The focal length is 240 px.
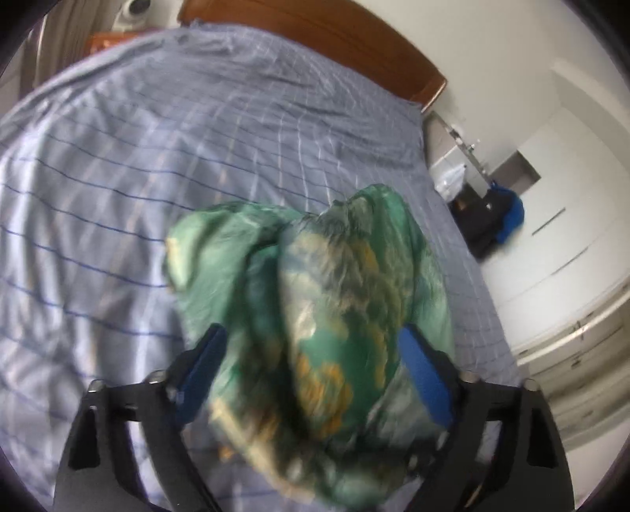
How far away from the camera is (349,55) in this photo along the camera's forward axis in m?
1.12

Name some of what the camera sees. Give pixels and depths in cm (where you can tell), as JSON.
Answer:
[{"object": "wooden headboard", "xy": [315, 31]}, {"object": "bed", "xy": [137, 157], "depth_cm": 25.8}, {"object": "garment", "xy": [347, 299]}]

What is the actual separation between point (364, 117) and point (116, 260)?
1.25 m

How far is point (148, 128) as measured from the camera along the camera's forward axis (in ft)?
0.96

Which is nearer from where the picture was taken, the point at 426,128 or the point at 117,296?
the point at 117,296

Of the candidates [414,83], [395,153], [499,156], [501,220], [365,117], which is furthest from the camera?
[499,156]

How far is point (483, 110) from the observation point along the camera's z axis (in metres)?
1.45

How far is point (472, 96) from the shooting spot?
135.9cm

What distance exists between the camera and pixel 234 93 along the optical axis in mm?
499

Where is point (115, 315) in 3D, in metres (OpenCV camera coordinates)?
(-0.181, 0.051, 0.164)

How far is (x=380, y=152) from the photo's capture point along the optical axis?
0.83 meters

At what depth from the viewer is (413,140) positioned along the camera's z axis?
131.2cm

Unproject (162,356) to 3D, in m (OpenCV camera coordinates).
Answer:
(-0.134, 0.085, 0.173)

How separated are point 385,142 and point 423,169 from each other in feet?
0.90

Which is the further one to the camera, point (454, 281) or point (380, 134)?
point (380, 134)

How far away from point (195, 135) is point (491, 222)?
1938 mm

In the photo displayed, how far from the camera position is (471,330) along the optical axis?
0.52 metres

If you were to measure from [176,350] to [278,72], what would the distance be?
41.89 inches
